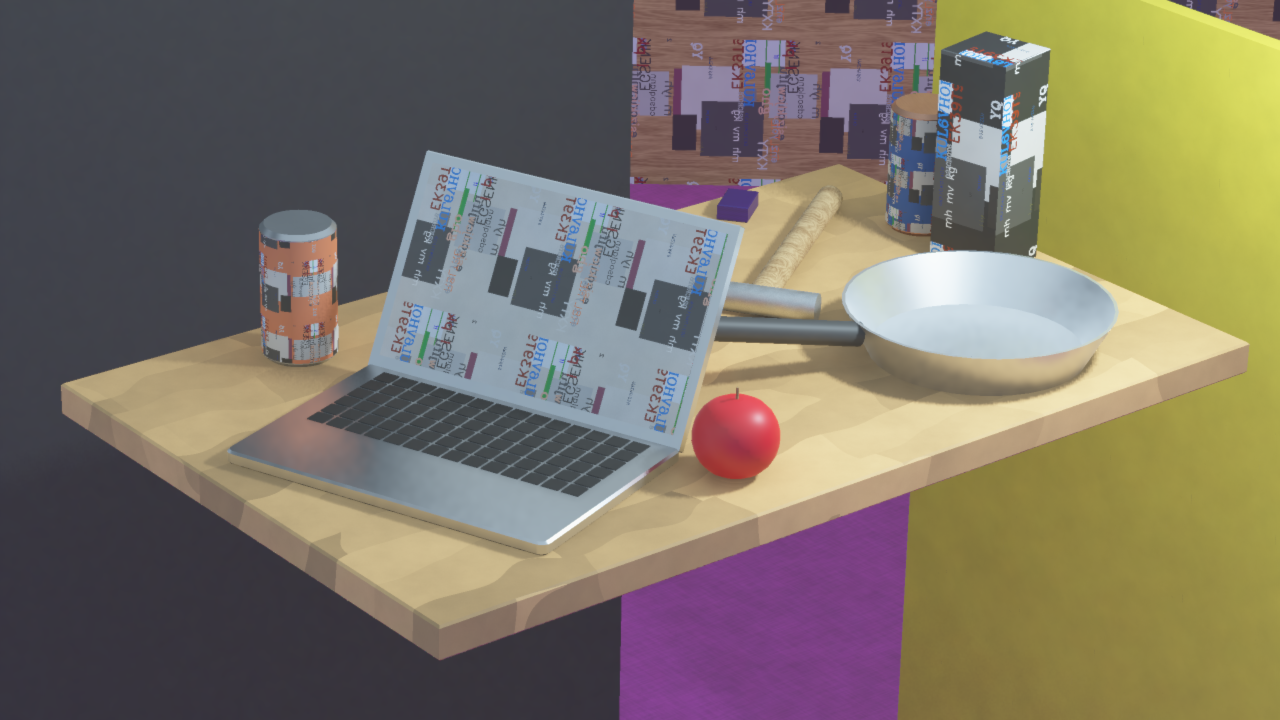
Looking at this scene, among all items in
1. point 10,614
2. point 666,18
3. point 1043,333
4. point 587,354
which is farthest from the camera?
point 666,18

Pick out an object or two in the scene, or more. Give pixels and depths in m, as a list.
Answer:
- can [298, 288]: 3.113 m

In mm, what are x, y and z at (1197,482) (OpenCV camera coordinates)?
(534, 117, 3523)

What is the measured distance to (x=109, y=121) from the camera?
346.3cm

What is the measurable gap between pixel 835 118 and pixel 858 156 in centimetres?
7.8

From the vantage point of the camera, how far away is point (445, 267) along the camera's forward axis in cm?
310.7

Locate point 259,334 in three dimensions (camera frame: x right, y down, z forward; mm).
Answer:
(-332, -22, 3209)

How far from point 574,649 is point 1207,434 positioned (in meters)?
0.896

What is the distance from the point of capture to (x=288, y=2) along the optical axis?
3550 millimetres

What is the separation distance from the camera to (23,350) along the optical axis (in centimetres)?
348.8

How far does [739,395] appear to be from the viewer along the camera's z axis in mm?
2954

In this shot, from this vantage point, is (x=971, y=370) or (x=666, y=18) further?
(x=666, y=18)

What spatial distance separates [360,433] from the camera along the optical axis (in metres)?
2.998

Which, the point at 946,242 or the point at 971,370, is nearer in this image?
the point at 971,370

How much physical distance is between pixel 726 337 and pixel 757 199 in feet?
1.428

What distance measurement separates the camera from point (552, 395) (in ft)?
9.986

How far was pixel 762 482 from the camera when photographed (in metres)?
2.960

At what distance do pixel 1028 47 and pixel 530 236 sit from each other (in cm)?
53.9
